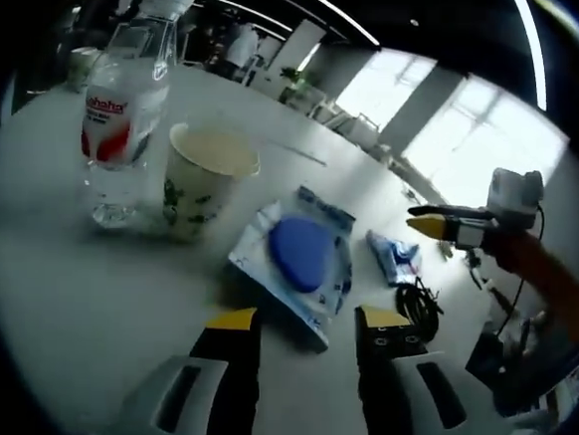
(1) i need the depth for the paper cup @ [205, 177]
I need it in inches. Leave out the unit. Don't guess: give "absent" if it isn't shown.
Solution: 4.7
